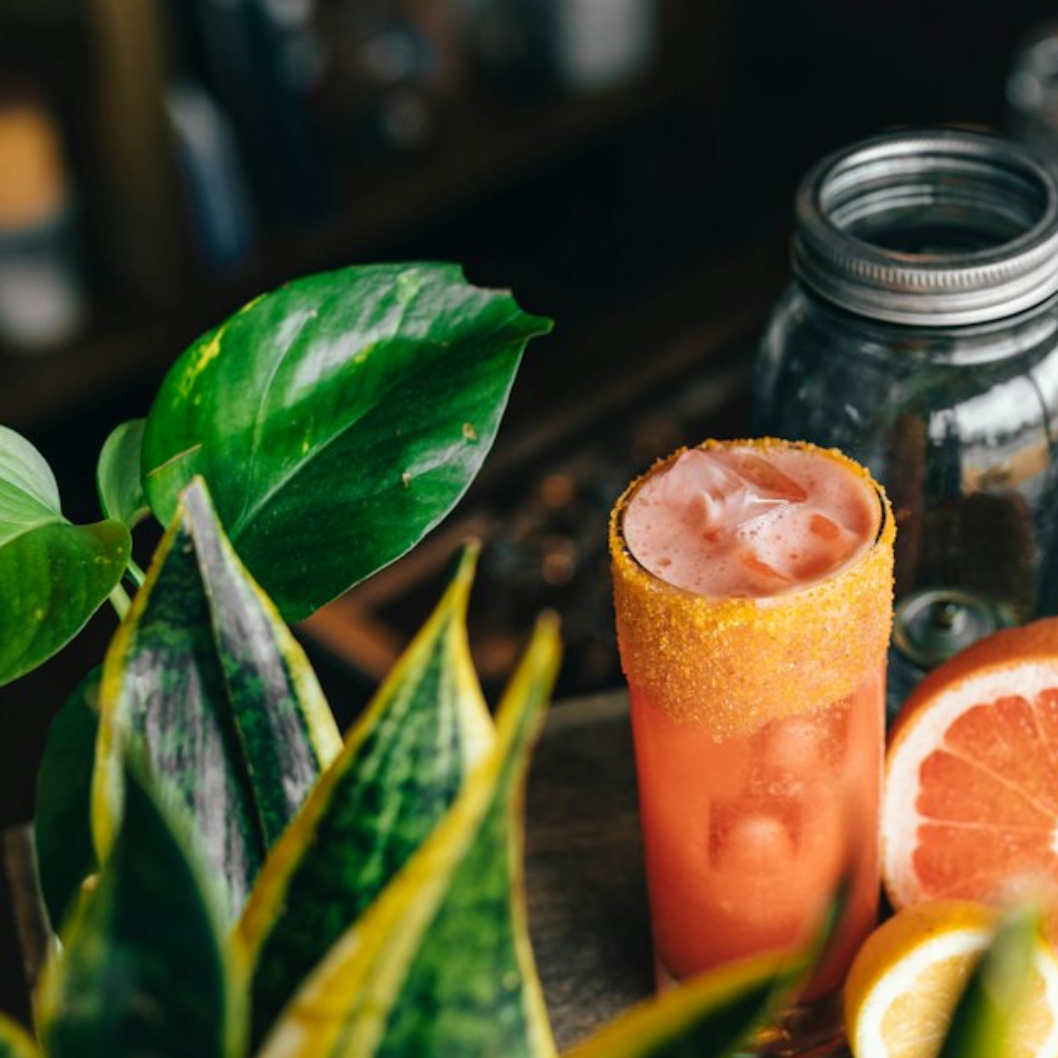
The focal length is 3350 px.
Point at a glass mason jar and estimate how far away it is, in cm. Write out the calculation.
Location: (954, 378)
Edge pixels: (896, 134), (1008, 621)
Apparent size = √((1008 − 896)² + (621 − 134)²) = 500 px
Actual size ≈ 14.4 cm
Distance from the camera = focal length × actual size / apparent size = 3350 × 14.4 / 500 = 96.5 cm
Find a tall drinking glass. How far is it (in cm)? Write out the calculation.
Location: (757, 705)
Edge pixels: (748, 445), (770, 1057)
Apparent size = √((770 − 748)² + (1057 − 445)²) = 612 px
Actual size ≈ 14.7 cm
Distance from the camera = focal length × actual size / apparent size = 3350 × 14.7 / 612 = 80.5 cm
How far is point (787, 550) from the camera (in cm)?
78.5
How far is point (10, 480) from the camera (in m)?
0.779
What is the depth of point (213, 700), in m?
0.757
